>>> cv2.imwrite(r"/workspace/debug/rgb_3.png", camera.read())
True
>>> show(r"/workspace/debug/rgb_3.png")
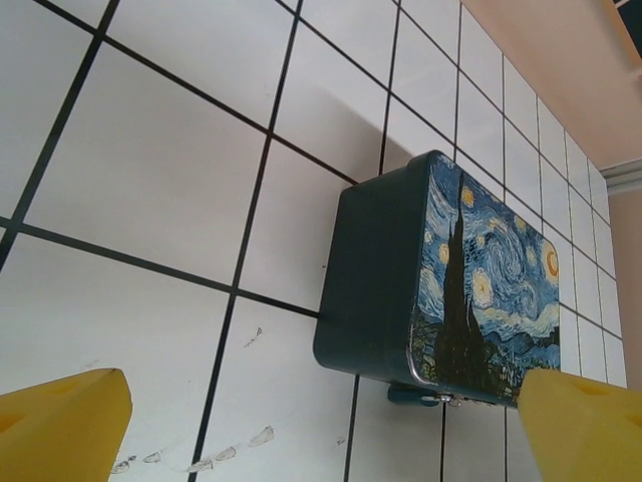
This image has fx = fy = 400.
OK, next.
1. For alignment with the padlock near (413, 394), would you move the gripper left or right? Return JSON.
{"value": "right"}
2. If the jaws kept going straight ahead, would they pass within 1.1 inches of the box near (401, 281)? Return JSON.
{"value": false}
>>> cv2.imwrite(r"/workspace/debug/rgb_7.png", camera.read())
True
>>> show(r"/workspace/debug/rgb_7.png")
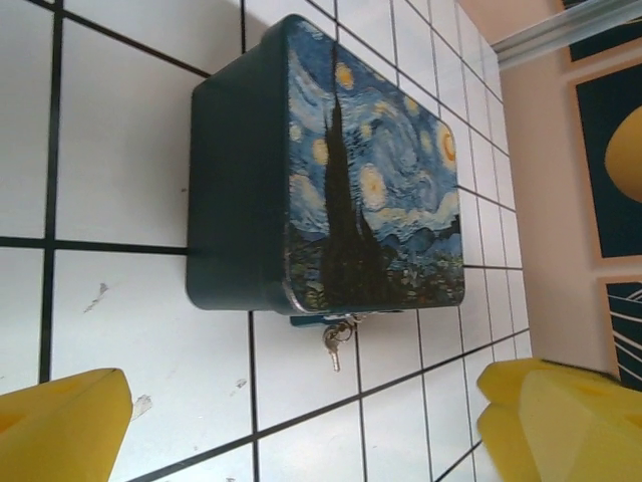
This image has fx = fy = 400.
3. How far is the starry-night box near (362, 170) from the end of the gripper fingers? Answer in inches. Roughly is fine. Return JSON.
{"value_in": 5}
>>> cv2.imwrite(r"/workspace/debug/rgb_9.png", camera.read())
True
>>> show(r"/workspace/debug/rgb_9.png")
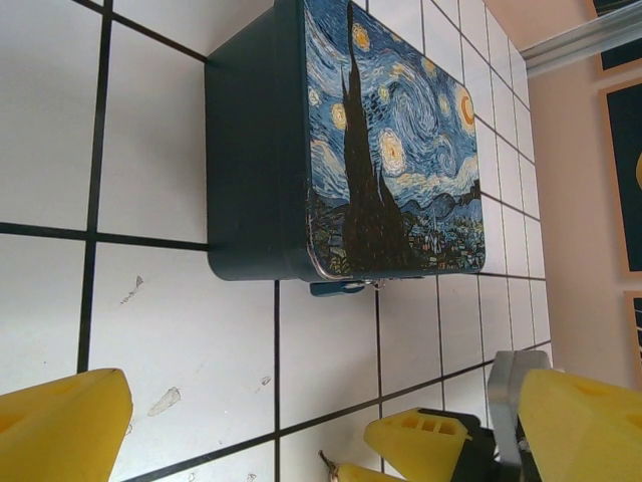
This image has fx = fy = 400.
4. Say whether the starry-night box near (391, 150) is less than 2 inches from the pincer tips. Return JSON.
{"value": false}
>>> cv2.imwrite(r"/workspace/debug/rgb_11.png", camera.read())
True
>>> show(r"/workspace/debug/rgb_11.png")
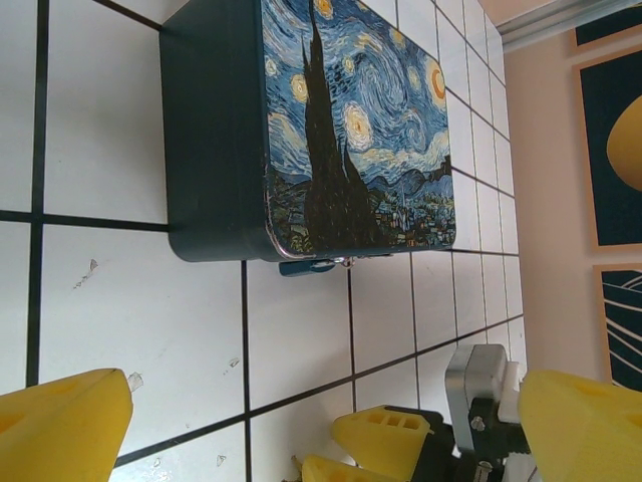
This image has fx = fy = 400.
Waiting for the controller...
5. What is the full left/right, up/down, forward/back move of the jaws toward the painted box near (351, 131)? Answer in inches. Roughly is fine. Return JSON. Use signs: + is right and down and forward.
{"right_in": 1, "down_in": -1, "forward_in": 5}
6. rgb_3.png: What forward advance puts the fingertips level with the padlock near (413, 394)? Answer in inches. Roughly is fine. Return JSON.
{"value_in": 5}
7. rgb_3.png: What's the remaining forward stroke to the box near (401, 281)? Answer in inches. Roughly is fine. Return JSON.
{"value_in": 4}
